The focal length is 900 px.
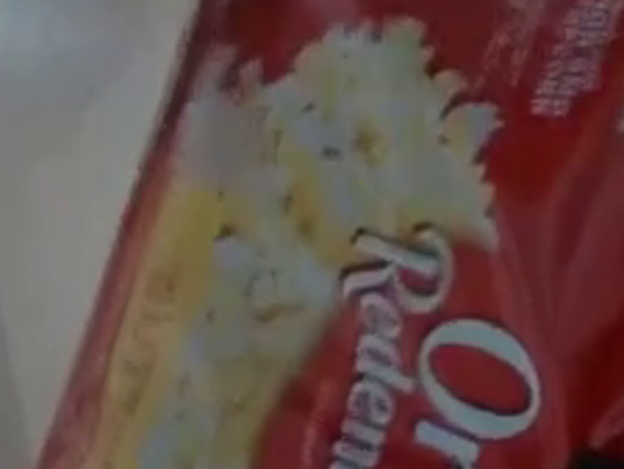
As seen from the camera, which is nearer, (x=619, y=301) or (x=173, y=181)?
(x=619, y=301)

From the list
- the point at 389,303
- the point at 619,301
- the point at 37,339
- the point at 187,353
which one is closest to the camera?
the point at 619,301

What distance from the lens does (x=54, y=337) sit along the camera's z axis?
18.3cm

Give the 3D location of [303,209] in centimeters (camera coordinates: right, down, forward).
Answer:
(-0.1, -0.4, 14.0)

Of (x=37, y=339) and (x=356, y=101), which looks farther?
(x=37, y=339)

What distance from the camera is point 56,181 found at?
19.6 cm

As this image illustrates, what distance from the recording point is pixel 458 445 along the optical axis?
11.4 centimetres

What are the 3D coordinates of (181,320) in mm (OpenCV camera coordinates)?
(-19, 14, 150)

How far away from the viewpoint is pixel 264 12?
0.509ft

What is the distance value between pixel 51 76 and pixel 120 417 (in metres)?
0.08

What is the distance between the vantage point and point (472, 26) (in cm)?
13.0

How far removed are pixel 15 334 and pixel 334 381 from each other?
0.281 feet

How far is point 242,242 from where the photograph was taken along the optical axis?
0.15 meters

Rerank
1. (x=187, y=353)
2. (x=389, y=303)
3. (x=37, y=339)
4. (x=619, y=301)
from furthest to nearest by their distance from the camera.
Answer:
(x=37, y=339)
(x=187, y=353)
(x=389, y=303)
(x=619, y=301)

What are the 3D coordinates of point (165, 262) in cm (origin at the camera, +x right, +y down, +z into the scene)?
(-2.2, 0.5, 15.5)

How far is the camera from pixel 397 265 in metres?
0.13

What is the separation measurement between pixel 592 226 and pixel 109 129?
108 mm

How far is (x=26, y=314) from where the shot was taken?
0.19 meters

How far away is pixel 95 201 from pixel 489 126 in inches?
3.52

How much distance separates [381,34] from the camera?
0.14 m

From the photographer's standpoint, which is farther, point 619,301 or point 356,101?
point 356,101

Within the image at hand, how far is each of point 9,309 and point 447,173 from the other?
106 millimetres

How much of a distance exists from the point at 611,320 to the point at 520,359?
0.52 inches
